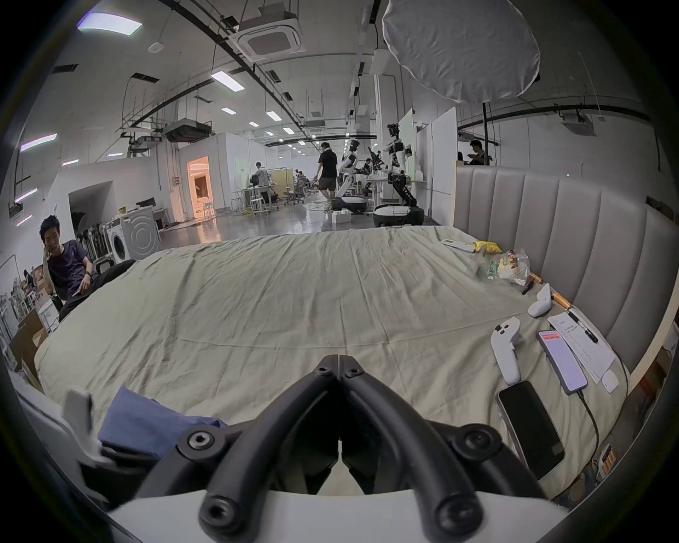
- Depth to the spot at x=210, y=302, please.
(A) 86.3 centimeters (B) 45.4 centimeters (C) 164.1 centimeters
- B
- What's the distance from my viewpoint to the spot at x=184, y=320?
(A) 38.0 centimeters (B) 12.7 centimeters (C) 22.0 centimeters
- A
- Estimate, in the real 3D scene, the distance from the spot at x=199, y=146 to the spot at x=269, y=299.
(A) 817.6 centimeters (B) 522.8 centimeters (C) 1278.8 centimeters
- A
